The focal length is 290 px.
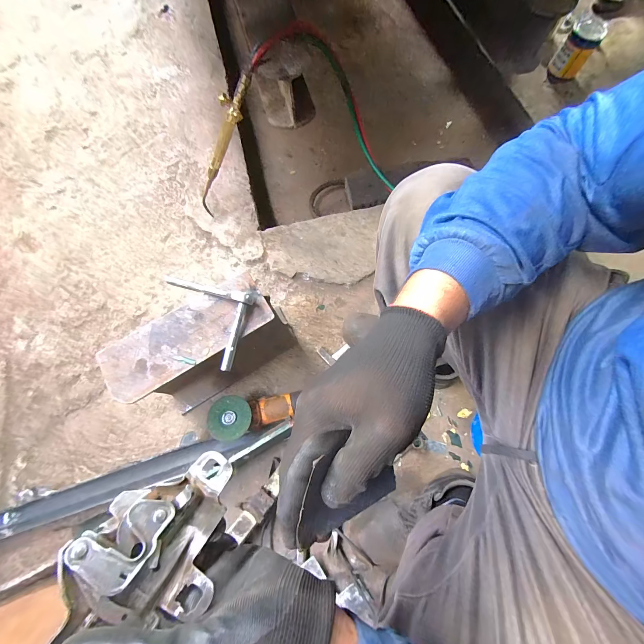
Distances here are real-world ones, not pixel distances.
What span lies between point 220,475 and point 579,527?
0.325 meters

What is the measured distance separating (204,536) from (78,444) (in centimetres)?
75.9

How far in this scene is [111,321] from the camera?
2.722ft

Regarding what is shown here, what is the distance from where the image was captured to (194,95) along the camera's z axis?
42.98 inches

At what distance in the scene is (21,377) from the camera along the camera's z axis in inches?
31.10

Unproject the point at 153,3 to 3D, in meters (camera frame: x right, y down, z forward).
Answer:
(-0.705, -1.333, 1.213)

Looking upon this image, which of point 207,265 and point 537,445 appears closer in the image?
point 537,445

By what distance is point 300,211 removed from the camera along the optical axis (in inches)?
42.09

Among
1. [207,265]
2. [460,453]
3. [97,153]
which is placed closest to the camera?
[460,453]

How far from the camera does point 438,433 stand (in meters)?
0.714

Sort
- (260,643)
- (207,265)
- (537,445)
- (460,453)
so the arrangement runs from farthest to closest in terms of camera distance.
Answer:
(207,265) > (460,453) > (537,445) > (260,643)

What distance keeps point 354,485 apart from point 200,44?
1.672m

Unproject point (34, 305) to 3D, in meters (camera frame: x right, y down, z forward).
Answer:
(-0.842, -0.047, 0.848)

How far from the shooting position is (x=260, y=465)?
704 mm

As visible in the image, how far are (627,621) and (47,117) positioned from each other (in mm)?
1820

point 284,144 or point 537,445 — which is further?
point 284,144

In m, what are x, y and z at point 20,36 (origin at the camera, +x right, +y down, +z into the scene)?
(-1.256, -1.188, 1.205)

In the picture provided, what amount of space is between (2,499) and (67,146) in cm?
110.6

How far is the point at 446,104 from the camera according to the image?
1.246 m

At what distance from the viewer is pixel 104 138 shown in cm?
103.5

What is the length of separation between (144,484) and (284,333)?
49.6cm

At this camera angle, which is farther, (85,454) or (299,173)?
(299,173)

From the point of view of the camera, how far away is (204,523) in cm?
22.5
